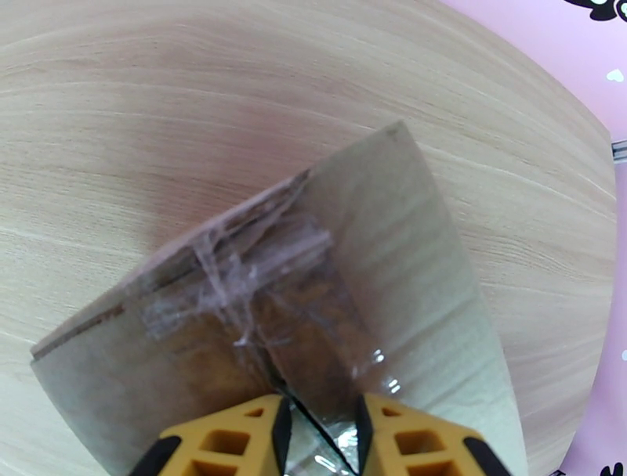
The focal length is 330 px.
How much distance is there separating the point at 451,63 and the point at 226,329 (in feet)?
1.121

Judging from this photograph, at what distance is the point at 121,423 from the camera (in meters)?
0.078

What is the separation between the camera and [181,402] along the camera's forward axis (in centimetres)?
8.5

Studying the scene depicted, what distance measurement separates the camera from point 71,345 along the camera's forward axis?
7.8 centimetres

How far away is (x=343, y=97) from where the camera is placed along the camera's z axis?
0.842 feet

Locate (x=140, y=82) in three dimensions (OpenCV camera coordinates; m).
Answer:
(-0.142, -0.129, 0.209)

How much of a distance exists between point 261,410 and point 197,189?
185mm

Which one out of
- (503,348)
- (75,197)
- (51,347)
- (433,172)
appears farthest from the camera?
(503,348)

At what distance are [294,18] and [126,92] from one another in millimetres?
160

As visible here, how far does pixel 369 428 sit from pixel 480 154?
30.6 cm

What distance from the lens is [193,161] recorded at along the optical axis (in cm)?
22.4

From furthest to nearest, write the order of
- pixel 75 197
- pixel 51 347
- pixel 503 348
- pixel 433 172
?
pixel 503 348, pixel 433 172, pixel 75 197, pixel 51 347

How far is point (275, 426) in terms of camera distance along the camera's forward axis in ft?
0.232

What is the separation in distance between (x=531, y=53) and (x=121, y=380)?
0.548 meters

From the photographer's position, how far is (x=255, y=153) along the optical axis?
0.237 metres

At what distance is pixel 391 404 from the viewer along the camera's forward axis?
0.080 meters

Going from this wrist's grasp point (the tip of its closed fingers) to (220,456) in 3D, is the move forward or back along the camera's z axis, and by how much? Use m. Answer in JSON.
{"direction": "back", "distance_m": 0.034}

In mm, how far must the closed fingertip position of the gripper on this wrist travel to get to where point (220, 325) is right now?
39

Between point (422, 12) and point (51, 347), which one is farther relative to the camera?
point (422, 12)

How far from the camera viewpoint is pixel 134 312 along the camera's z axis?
8.6 cm

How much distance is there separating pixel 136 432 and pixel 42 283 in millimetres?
196

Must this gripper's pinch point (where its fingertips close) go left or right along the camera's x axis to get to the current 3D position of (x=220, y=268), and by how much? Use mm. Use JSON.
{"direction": "left", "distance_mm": 31}

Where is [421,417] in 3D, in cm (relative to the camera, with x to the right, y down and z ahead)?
(2.6, 4.4, 7.1)

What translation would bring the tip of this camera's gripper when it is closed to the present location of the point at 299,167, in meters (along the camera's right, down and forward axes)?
(-0.016, -0.106, 0.157)

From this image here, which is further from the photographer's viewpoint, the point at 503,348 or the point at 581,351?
the point at 581,351

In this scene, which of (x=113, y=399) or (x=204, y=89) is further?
(x=204, y=89)

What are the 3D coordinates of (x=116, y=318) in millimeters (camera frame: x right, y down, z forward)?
(-62, 23, 85)
